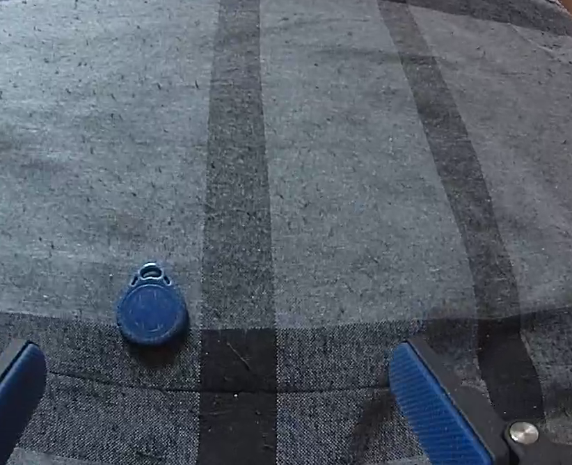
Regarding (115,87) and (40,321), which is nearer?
(40,321)

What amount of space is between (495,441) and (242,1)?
0.934ft

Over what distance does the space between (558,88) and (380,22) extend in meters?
0.146

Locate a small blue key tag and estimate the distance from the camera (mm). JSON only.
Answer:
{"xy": [152, 310], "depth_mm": 152}

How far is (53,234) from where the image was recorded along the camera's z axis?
163 millimetres

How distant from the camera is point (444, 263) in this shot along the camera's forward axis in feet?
0.588

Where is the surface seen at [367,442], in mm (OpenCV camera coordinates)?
(31, 75, 140)

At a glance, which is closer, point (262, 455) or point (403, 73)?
point (262, 455)

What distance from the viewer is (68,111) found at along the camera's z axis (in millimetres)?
196

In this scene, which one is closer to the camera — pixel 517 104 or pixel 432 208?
pixel 432 208

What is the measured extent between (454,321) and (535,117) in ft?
0.536

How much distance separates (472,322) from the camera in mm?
167

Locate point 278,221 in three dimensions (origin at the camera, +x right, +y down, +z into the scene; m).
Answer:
(-0.003, -0.004, 0.180)

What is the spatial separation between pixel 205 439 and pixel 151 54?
203 mm

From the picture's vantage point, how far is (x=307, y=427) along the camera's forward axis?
0.464ft

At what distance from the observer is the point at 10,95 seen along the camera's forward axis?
0.197 metres

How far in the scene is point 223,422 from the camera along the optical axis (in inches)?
5.49

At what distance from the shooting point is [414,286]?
17.2 cm

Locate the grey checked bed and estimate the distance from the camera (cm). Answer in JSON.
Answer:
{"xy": [367, 154], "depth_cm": 20.5}
